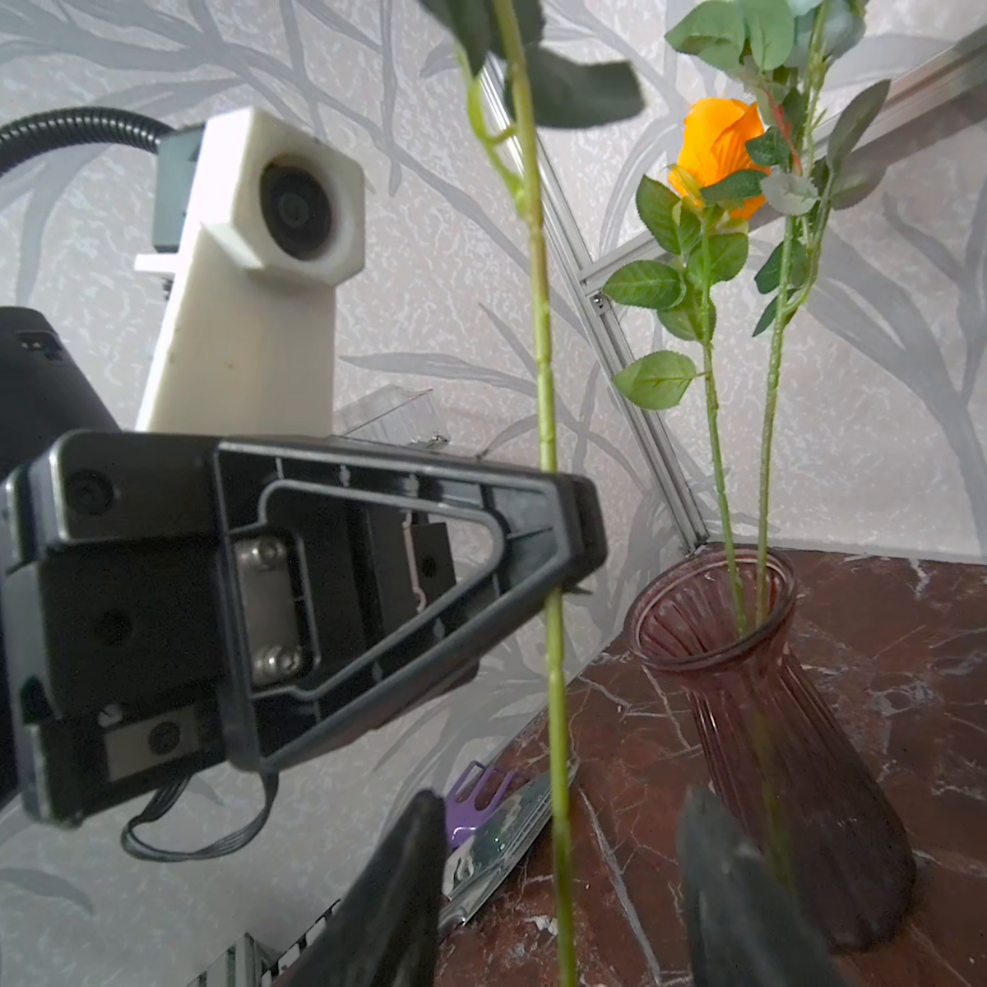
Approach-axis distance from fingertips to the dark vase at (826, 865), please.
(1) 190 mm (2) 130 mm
2
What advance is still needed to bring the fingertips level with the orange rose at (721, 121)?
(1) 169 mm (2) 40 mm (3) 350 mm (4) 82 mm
3
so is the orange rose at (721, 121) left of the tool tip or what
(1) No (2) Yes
1
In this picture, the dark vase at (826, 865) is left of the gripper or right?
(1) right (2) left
1
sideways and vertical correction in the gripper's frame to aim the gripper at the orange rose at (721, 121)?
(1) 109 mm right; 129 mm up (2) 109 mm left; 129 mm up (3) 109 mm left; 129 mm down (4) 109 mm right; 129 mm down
1
